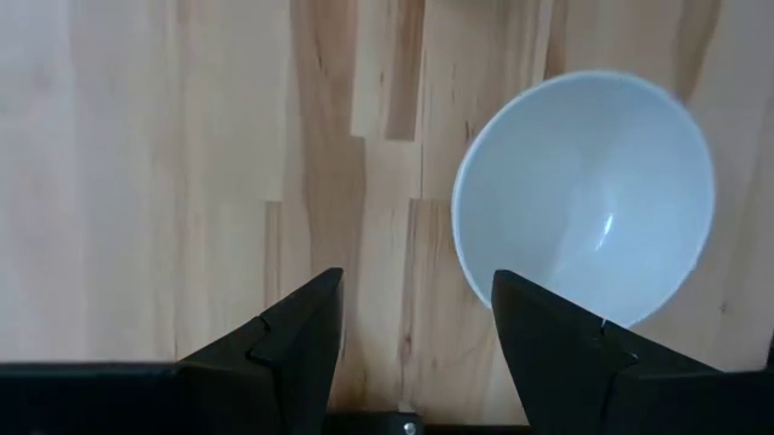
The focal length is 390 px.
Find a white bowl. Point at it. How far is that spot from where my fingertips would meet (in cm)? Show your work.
Where the fingertips would meet: at (425, 289), depth ≈ 11.0 cm
White bowl: at (584, 193), depth ≈ 26.0 cm
Ahead = object depth - fingertip depth = 26.0 - 11.0 = 15.0 cm
Right of the fingertips ≈ 12.0 cm
Down from the fingertips ≈ -3.7 cm
Straight-line distance = sqrt(ahead^2 + right^2 + down^2) = sqrt(15.0^2 + 12.0^2 + (-3.7)^2) = 19.6 cm
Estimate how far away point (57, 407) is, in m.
0.035
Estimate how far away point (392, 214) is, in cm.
27.8
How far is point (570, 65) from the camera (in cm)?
27.2
